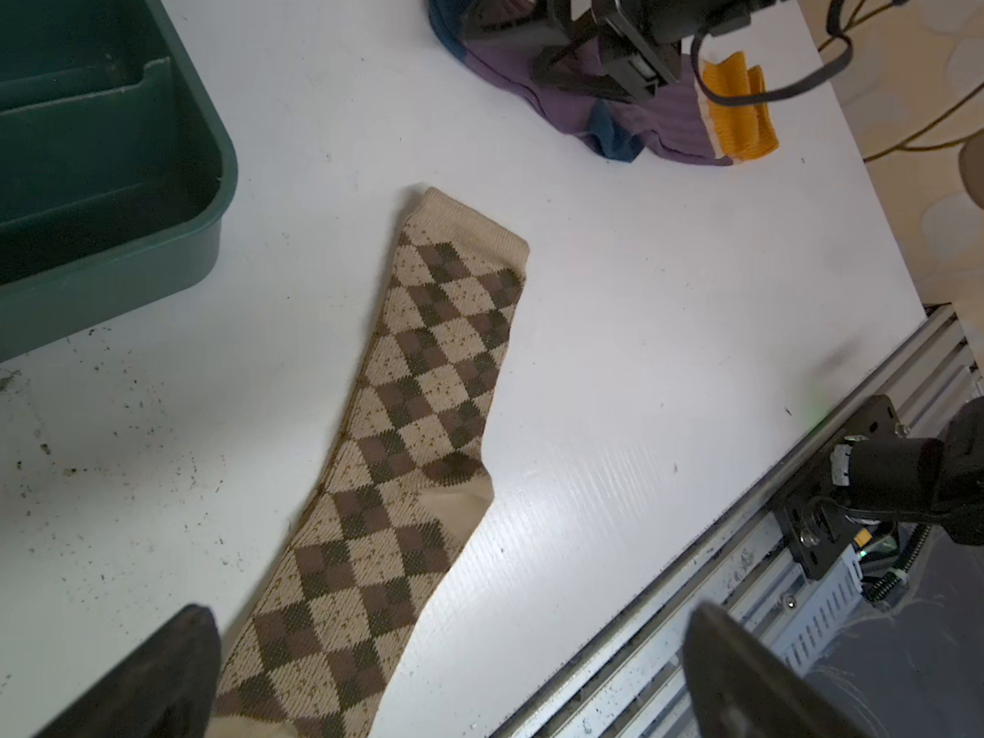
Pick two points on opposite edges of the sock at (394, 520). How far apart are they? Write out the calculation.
Actual size ≈ 8.4 cm
Edge pixels: (318, 489), (462, 548)
Size in the image = √((462 − 318)² + (548 − 489)²) = 156 px
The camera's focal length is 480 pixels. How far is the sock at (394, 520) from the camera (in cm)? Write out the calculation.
Distance from the camera = focal length × actual size ÷ size in the image = 480 × 8.4 ÷ 156 = 25.8 cm
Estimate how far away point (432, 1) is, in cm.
32.5
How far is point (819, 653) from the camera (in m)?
0.372
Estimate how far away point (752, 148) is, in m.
0.423
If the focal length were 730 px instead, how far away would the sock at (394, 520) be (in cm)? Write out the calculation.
Distance from the camera = focal length × actual size ÷ size in the image = 730 × 8.4 ÷ 156 = 39.3 cm
